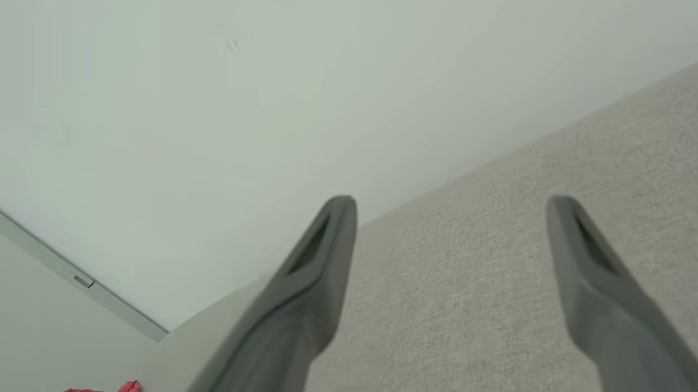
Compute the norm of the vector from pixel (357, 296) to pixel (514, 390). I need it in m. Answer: 0.205 m
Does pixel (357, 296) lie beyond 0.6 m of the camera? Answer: No
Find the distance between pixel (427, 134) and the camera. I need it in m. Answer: 0.674 m
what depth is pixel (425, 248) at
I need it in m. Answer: 0.420 m
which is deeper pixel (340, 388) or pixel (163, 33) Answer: Pixel (163, 33)
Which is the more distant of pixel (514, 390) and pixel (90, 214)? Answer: Pixel (90, 214)
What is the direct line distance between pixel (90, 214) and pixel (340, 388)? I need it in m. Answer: 0.797 m
